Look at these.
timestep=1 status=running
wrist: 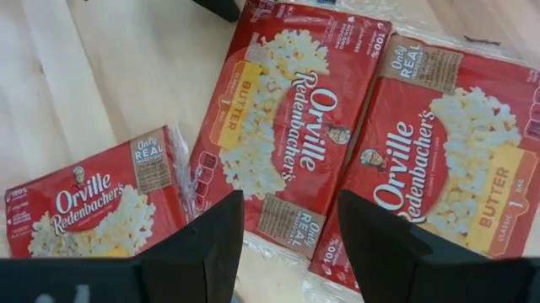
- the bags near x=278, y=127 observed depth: 0.186 meters
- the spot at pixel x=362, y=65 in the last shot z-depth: 0.178 meters
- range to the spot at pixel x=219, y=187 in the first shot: 0.193 meters
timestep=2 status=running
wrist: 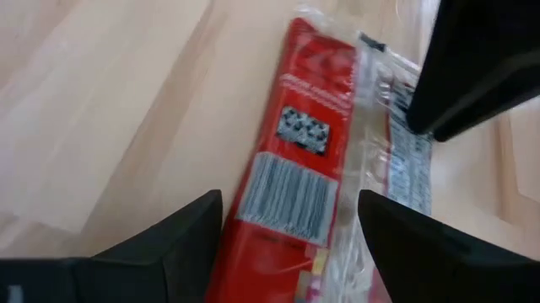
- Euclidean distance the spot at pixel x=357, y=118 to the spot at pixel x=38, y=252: 0.134 meters
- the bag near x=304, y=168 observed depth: 0.116 meters
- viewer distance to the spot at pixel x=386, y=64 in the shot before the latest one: 0.175 meters
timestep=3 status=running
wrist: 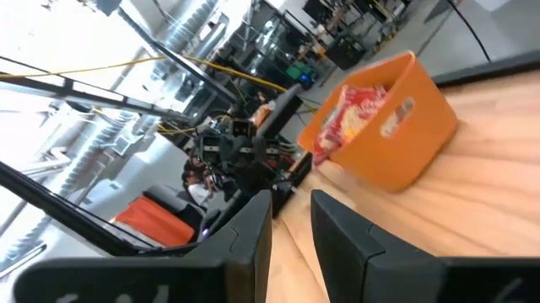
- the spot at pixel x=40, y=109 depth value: 3.414 meters
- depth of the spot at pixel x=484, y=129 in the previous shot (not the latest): 0.196 meters
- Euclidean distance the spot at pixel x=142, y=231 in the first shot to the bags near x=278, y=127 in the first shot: 0.122 meters
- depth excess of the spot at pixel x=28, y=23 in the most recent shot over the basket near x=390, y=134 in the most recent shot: 2.192 meters
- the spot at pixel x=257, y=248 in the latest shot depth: 0.065 meters
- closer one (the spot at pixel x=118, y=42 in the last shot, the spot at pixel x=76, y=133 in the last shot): the spot at pixel x=118, y=42 in the last shot
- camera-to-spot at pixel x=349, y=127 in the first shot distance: 0.175 meters
